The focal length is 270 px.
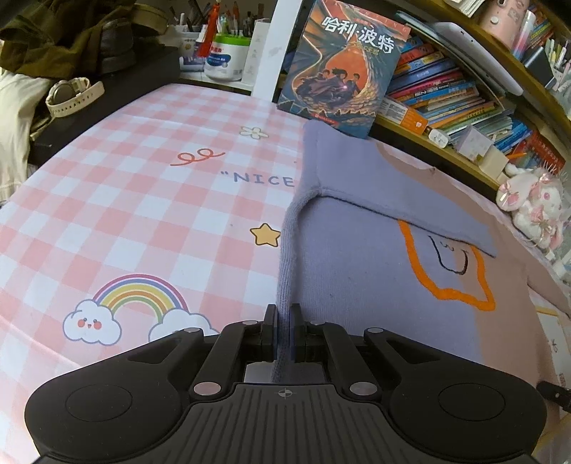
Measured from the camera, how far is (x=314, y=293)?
0.183 metres

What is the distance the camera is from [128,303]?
14.5 centimetres

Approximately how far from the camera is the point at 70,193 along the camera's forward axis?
183mm

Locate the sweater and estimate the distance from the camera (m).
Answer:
(357, 268), 0.212 m

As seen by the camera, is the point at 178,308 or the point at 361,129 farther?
the point at 361,129

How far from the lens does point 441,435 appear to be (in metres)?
0.038

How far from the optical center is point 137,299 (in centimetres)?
14.9

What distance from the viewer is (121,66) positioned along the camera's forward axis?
0.950ft

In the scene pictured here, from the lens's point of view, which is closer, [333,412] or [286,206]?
[333,412]

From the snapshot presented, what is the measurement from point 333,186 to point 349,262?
0.093 metres

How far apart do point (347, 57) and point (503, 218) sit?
480 millimetres

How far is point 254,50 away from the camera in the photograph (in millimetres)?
428

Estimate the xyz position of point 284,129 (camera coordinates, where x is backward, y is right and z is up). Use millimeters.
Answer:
(-369, -3, 173)

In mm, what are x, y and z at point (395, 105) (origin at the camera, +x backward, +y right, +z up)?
(-439, 213, 277)

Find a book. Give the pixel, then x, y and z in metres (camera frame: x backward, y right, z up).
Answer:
(339,68), at (-0.362, 0.087, 0.293)

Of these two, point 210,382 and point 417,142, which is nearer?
point 210,382

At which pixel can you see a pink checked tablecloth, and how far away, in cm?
(143,214), 19.4 cm

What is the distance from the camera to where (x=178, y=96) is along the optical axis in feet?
1.221

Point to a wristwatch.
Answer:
(71, 95)

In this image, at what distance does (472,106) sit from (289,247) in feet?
1.934

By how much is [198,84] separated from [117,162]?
0.346 meters
